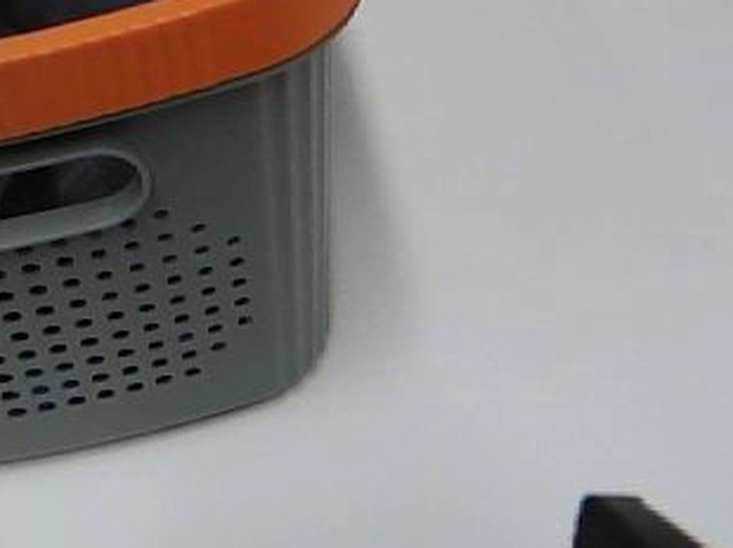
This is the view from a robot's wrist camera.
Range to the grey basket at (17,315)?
approx. 35.1 centimetres
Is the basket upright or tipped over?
Upright.
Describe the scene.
A grey plastic basket with an orange rim sits on a plain, pale surface, partly cut off by the left edge of the photo. Its side has a handle slot and rows of small holes. A dark object, probably part of the gripper, pokes in at the bottom right.
